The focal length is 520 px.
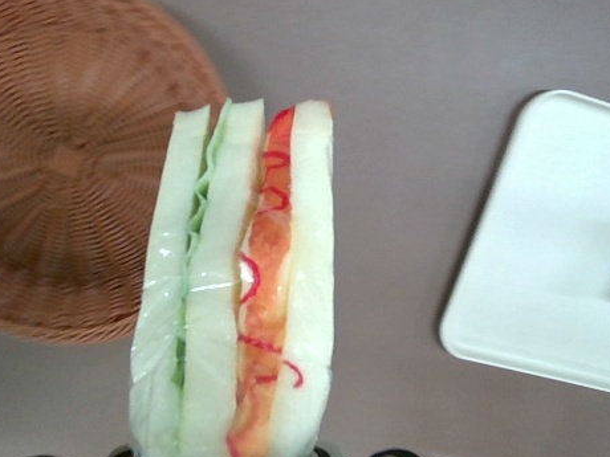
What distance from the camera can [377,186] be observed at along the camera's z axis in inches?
18.15

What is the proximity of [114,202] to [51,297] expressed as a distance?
0.333 ft

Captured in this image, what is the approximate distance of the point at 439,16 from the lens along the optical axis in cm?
42.1

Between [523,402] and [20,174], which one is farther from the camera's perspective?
[523,402]

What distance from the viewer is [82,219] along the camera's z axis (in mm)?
440

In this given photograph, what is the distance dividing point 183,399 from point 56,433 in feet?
1.650

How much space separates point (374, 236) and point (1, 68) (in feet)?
1.115

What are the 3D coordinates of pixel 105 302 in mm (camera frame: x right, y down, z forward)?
(-172, 64, 444)

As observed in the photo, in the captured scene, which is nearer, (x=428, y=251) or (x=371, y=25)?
(x=371, y=25)

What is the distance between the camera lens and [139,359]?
0.362ft

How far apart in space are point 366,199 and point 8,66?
0.314m

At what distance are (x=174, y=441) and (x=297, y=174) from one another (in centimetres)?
6.4

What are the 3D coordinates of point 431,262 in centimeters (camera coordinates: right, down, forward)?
(11.9, 3.2, 48.6)

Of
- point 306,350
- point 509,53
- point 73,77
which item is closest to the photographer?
point 306,350

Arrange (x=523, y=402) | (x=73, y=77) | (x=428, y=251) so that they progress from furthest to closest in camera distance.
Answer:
(x=523, y=402), (x=428, y=251), (x=73, y=77)

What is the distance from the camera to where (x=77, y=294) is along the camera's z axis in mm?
450

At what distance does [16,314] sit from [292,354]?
1.324 ft

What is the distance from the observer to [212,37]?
0.416m

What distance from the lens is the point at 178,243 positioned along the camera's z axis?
0.118 m

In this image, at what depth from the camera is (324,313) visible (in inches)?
4.43

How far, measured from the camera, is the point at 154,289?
0.378 ft

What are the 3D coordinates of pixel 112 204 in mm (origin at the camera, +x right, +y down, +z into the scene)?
(-165, -20, 437)
